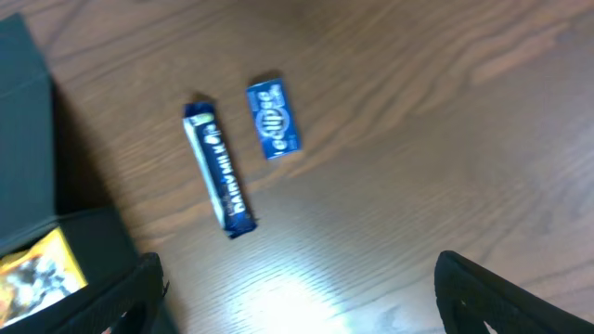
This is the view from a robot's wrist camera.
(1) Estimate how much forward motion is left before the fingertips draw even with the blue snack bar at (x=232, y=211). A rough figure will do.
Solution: Close to 19 centimetres.
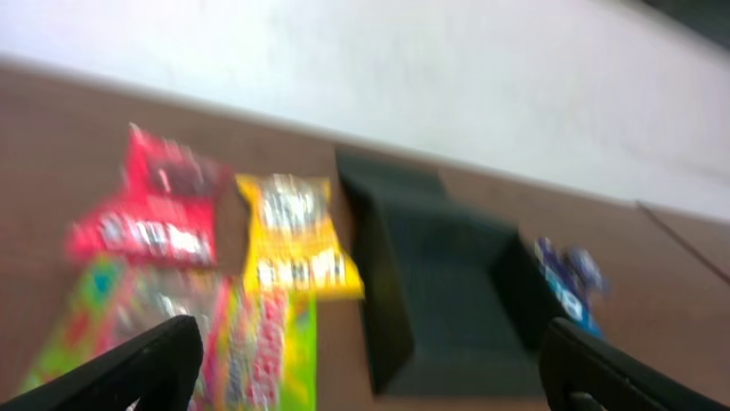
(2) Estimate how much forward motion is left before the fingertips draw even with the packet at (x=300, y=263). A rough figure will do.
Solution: Close to 23 centimetres.
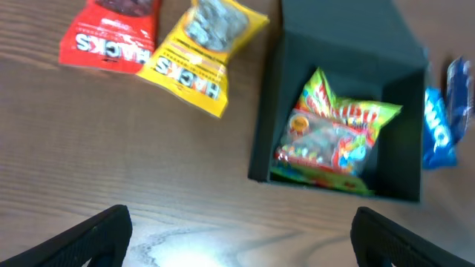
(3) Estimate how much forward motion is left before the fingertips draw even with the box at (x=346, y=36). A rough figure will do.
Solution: Close to 25 centimetres.
